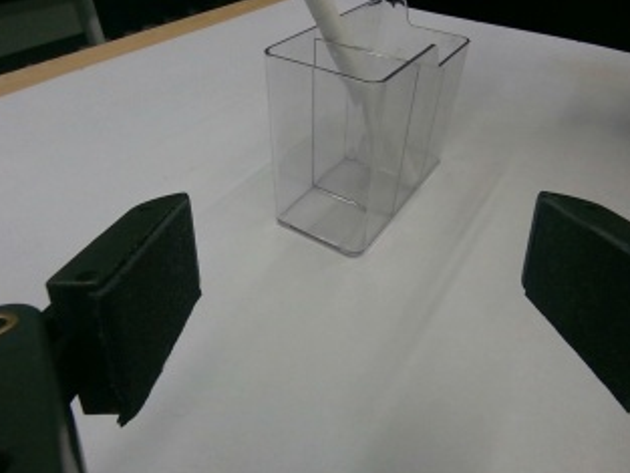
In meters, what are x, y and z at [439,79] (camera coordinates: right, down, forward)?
(0.069, -0.087, 0.239)

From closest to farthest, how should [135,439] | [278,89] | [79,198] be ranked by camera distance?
[135,439] → [278,89] → [79,198]

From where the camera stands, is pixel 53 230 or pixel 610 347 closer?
pixel 610 347

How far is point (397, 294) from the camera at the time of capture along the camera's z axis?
22.8 centimetres

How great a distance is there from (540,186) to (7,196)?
0.358 m

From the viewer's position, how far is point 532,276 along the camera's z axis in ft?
0.298

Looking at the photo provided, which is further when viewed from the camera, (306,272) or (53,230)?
(53,230)

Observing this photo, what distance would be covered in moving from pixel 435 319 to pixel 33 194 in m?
0.264

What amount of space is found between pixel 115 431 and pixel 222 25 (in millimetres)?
499

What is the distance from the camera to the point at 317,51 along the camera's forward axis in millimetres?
231

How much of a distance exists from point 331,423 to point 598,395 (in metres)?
0.119

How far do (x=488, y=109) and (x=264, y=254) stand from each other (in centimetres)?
26.0

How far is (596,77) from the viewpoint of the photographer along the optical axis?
43.9cm

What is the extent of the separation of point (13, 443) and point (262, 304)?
17.5cm

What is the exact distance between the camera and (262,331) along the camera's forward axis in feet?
0.693

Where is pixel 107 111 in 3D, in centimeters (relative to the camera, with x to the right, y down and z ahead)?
(-17.4, -10.5, 37.3)

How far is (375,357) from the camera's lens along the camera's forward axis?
0.201 m

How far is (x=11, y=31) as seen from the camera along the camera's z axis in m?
1.538

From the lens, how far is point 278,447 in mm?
171

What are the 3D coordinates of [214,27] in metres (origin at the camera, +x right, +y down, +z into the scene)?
(-0.122, -0.255, 0.536)

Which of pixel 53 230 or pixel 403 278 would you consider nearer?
pixel 403 278

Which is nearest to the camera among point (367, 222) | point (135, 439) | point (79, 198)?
point (135, 439)

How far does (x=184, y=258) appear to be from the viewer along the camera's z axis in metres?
0.096
